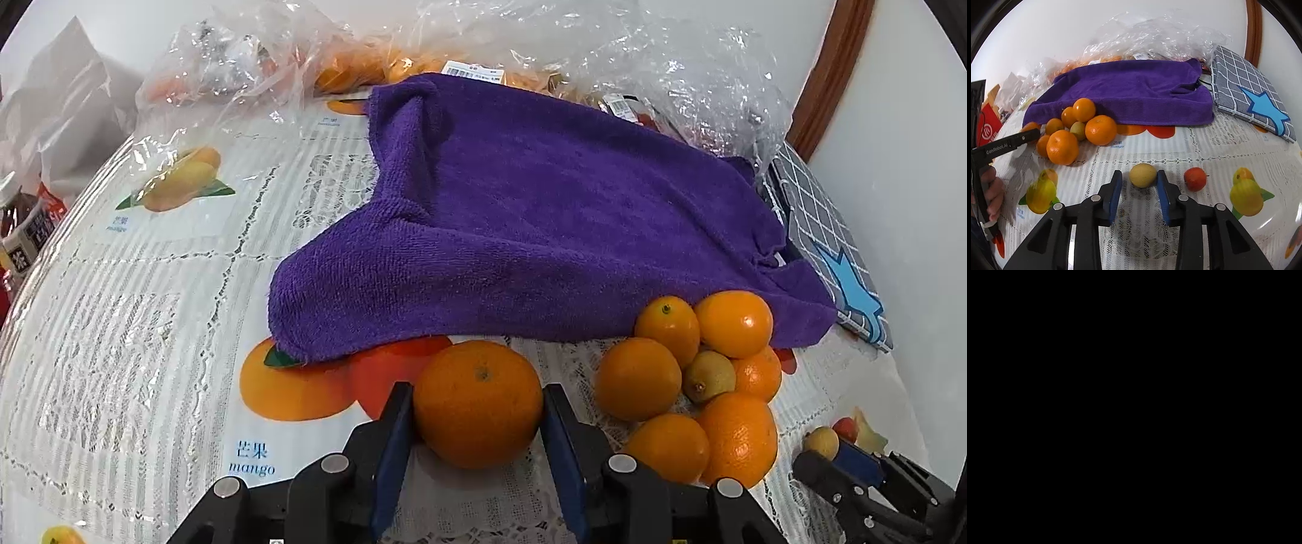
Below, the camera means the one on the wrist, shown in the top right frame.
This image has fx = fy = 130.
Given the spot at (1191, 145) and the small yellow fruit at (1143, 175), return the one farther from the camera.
the spot at (1191, 145)

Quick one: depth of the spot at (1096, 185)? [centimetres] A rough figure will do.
~12 centimetres

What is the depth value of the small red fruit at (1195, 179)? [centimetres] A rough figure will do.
~11 centimetres

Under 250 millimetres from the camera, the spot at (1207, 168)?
yes

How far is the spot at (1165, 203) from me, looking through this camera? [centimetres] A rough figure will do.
~7 centimetres

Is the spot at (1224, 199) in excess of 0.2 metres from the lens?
no

